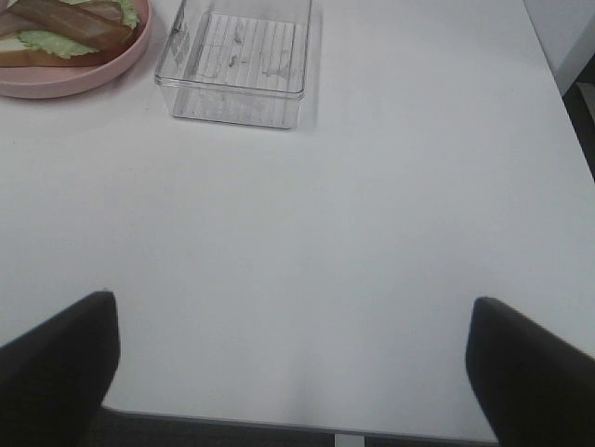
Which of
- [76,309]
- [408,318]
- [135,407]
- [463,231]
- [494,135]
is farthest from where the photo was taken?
[494,135]

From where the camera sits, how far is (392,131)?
0.452 m

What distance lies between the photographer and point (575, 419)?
0.082 meters

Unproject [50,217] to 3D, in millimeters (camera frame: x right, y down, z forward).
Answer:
(-196, 8, 371)

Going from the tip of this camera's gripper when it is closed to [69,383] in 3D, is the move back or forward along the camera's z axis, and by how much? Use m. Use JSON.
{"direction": "back", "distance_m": 0.026}

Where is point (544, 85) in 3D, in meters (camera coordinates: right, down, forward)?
(0.267, -0.132, 0.509)

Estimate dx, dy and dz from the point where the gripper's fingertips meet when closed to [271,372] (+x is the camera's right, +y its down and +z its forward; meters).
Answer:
(-0.018, 0.081, 0.195)

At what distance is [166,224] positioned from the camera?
375 millimetres

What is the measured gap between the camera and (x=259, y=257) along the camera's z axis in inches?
14.34

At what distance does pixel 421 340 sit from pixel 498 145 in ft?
0.725

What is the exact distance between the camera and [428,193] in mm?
413

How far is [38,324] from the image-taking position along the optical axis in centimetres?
32.3

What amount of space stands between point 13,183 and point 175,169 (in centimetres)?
12.9

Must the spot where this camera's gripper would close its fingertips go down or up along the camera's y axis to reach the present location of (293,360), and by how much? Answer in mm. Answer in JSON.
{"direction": "down", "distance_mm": 74}

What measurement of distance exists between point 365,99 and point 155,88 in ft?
0.691

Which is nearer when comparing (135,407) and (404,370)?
(135,407)

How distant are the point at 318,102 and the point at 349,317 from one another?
0.225m

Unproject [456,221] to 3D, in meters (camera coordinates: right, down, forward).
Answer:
(0.136, 0.012, 0.397)

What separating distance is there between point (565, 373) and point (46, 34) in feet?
1.663

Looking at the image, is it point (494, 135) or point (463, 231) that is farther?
point (494, 135)

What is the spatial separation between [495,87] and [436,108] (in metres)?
0.079

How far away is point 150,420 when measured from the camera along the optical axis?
29.5cm

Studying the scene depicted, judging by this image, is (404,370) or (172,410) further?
(404,370)

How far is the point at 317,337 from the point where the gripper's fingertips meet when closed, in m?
0.220

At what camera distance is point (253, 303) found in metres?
0.342

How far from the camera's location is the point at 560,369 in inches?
3.40

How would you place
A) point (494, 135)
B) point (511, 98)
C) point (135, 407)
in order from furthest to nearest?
point (511, 98) → point (494, 135) → point (135, 407)
